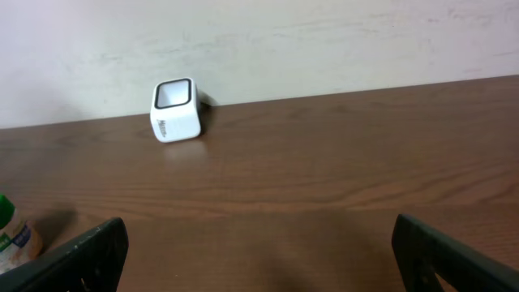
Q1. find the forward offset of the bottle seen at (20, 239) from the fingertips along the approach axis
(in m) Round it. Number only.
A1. 0.16

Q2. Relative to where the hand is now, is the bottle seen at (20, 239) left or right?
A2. left

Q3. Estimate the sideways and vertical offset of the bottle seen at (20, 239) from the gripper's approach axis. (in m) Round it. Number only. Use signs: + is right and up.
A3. -0.28, -0.16

